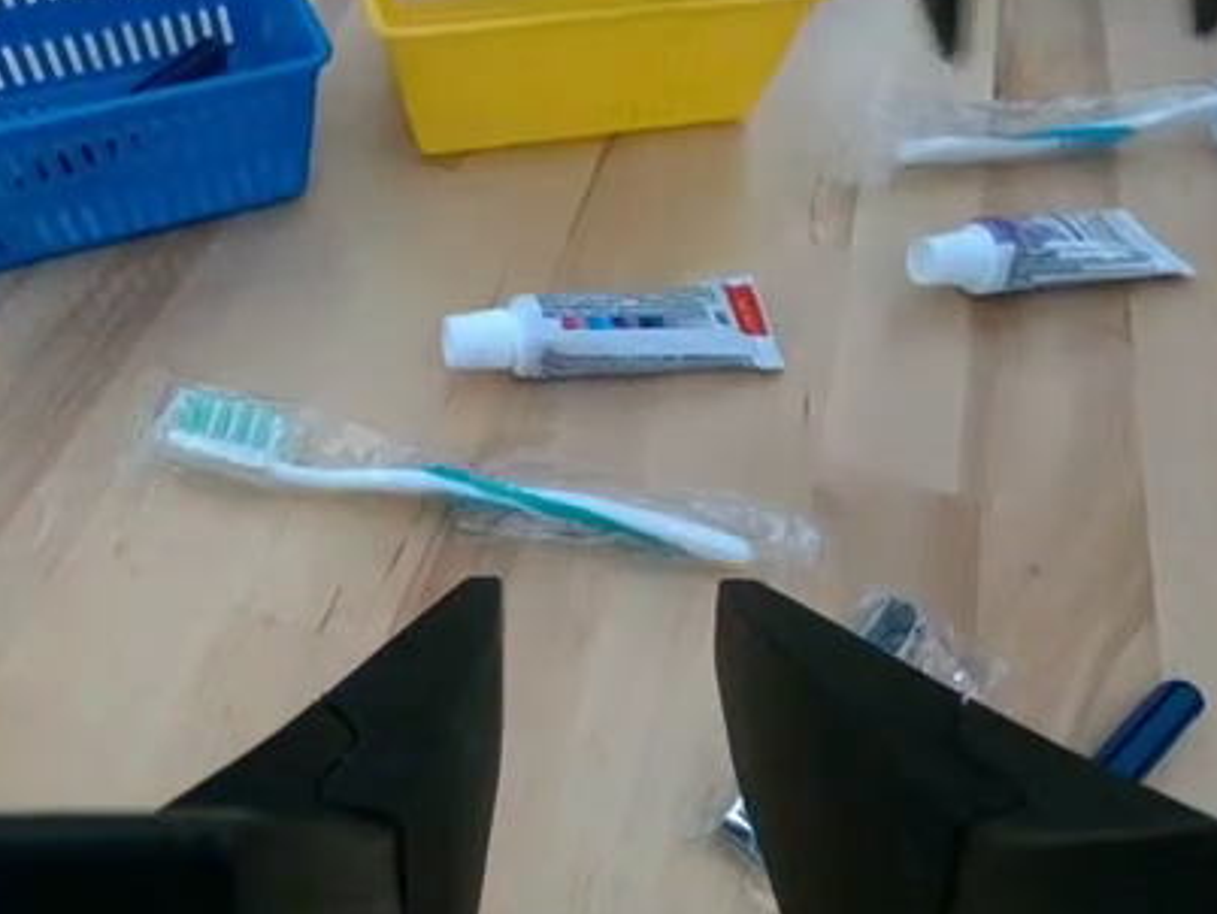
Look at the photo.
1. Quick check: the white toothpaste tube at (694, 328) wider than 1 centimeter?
Yes.
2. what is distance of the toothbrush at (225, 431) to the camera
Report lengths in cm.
26.2
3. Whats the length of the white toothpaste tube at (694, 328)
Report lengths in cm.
10.0
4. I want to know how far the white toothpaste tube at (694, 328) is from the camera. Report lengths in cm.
29.0
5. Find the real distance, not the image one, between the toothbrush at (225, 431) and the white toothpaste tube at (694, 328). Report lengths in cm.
13.7
